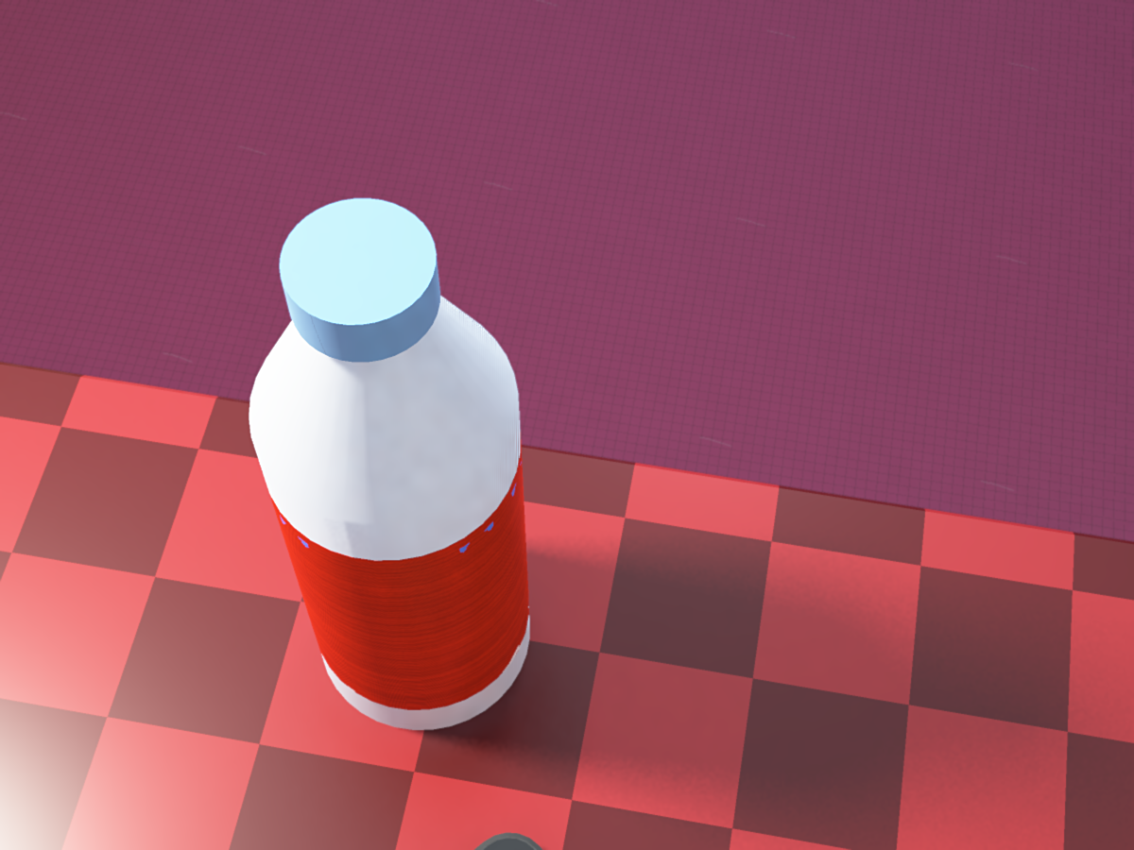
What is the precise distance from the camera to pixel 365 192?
169.0 centimetres

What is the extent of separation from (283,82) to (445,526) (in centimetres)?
147.6

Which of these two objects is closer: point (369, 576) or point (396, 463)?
point (396, 463)

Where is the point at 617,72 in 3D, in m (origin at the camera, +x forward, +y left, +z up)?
(1.771, -0.053, 0.370)

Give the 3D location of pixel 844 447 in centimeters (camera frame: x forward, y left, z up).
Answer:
(153.8, -25.3, -2.0)

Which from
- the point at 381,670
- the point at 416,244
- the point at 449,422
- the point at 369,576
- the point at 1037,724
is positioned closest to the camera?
the point at 416,244

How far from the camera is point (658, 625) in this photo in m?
0.476

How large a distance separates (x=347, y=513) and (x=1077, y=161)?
1494mm

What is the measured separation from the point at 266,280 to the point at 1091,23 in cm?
91.6

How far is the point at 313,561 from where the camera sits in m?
0.384

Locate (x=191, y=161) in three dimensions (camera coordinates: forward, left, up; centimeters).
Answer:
(171.0, 38.0, 26.6)

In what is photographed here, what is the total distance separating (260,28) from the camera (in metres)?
1.803

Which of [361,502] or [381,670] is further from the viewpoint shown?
[381,670]

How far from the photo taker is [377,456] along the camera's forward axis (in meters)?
0.346

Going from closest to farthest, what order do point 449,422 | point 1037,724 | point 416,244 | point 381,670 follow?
point 416,244
point 449,422
point 381,670
point 1037,724

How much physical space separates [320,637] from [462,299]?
47.30 inches

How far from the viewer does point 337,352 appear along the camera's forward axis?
1.070ft

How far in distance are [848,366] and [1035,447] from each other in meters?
0.185

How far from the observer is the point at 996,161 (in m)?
1.709

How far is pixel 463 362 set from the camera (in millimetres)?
350

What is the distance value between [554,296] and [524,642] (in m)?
1.178

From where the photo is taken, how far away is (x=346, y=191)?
5.546ft
